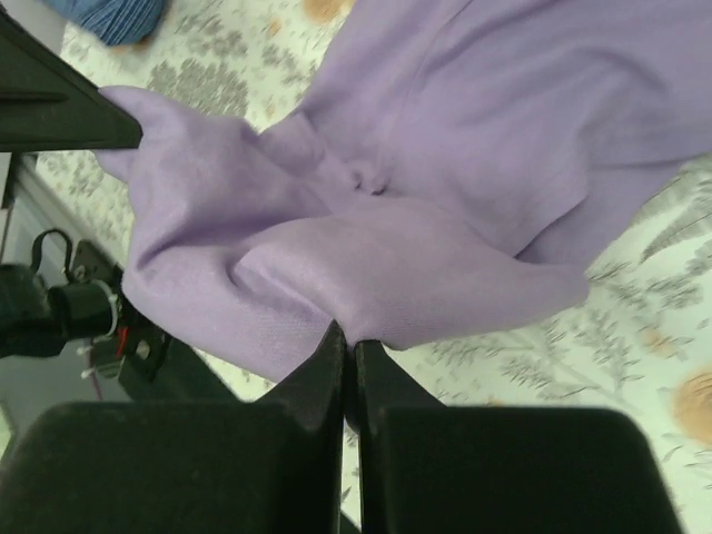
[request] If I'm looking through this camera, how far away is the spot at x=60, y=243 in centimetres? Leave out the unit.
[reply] 57.2
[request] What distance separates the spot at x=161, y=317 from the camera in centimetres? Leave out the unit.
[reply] 17.2
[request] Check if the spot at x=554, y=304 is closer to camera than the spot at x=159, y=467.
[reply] no
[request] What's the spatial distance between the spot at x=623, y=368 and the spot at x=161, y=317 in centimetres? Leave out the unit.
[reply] 23.7
